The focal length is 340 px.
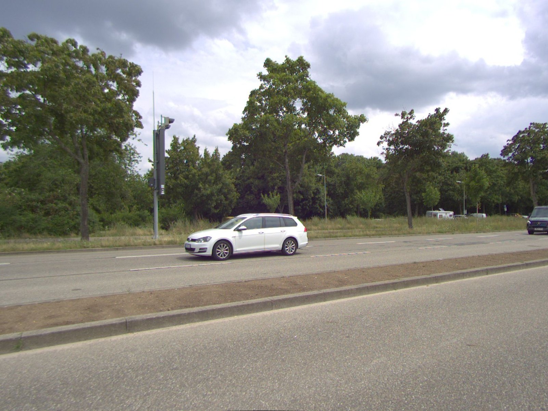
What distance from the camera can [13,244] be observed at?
13119 millimetres

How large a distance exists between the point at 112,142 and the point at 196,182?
706 inches

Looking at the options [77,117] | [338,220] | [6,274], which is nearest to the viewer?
[6,274]

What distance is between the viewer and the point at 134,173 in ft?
80.0

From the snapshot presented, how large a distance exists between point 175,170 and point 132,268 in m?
29.7

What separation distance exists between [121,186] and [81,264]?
15.3 metres

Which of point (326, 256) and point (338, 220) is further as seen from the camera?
point (338, 220)

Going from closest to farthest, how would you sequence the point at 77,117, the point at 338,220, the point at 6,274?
the point at 6,274 → the point at 77,117 → the point at 338,220

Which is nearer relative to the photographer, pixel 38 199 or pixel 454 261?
pixel 454 261

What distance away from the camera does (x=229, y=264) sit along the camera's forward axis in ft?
30.1

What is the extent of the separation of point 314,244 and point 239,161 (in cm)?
1141

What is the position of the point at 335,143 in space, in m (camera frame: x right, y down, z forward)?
(4.17, -4.04, 23.05)

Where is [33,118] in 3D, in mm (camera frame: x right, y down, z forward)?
(-9939, -3457, 13678)

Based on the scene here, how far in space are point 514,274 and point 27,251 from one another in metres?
16.1

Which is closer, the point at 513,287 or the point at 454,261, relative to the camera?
the point at 513,287

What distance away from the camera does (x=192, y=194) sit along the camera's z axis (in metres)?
37.1

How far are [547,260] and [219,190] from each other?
35108 mm

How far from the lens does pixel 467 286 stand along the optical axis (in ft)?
21.5

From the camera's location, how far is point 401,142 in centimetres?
2701

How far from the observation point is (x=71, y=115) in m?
12.8

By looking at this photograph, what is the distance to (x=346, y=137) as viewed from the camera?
22.3 metres

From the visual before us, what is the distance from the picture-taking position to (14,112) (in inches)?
616

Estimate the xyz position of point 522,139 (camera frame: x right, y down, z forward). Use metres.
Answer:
(29.91, -7.56, 41.47)
